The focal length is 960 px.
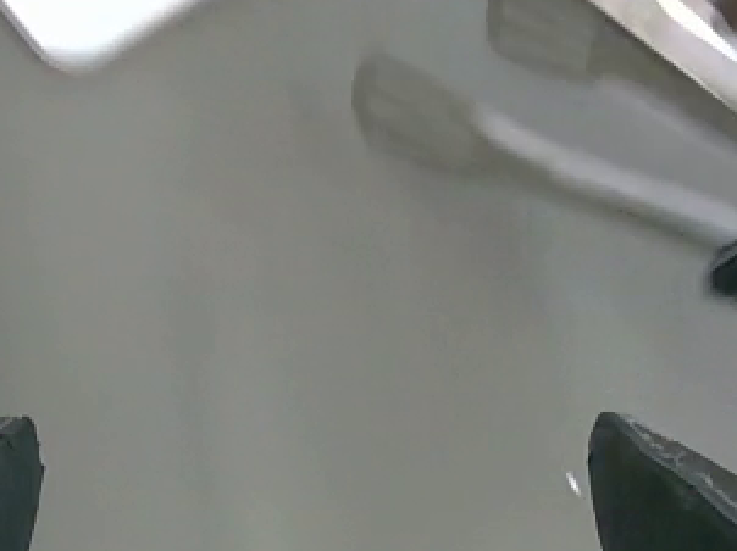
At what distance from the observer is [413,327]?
1.439 ft

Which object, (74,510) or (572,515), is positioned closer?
(74,510)

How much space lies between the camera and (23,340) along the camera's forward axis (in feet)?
1.219

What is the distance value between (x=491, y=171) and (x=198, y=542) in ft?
0.747

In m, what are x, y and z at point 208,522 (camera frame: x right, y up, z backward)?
(-0.065, -0.101, -0.381)

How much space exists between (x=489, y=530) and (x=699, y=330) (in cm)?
16.2

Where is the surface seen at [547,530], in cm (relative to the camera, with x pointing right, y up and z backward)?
(8.2, -11.7, -43.8)

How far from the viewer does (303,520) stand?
0.396m

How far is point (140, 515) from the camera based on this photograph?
14.61 inches

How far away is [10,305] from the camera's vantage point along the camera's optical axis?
37.3 centimetres

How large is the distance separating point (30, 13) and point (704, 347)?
364 mm

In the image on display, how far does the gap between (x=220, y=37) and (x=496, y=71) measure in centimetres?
14.4

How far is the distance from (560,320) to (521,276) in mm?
29

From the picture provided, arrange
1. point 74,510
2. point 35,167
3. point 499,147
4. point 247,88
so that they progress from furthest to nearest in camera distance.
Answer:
point 499,147 → point 247,88 → point 35,167 → point 74,510

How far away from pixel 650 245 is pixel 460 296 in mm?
117

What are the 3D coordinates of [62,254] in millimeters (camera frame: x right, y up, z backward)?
(-127, 9, -387)

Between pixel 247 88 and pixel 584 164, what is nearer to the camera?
pixel 247 88

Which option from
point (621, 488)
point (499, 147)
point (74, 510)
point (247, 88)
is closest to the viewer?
point (621, 488)

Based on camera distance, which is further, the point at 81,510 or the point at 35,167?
the point at 35,167

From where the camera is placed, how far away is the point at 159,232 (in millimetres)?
405

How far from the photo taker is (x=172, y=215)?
409mm

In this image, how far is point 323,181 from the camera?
1.447 ft

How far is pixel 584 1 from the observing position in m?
0.530
